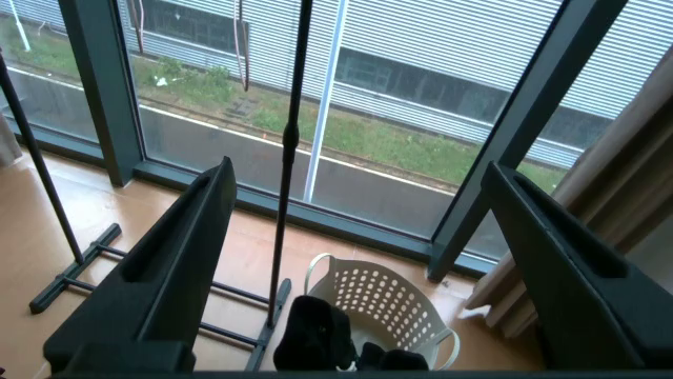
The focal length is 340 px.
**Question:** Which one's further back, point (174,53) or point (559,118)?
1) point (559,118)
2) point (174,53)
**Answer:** 2

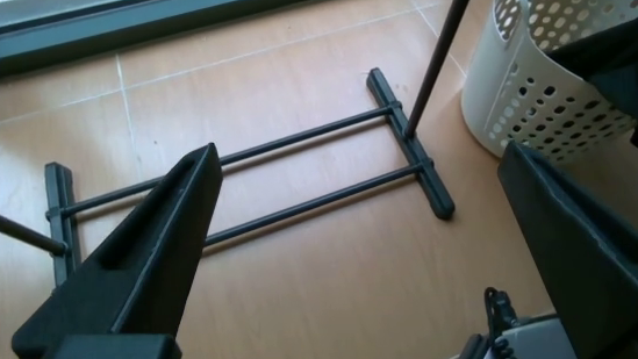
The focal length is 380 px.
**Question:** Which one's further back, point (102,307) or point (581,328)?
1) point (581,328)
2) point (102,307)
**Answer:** 1

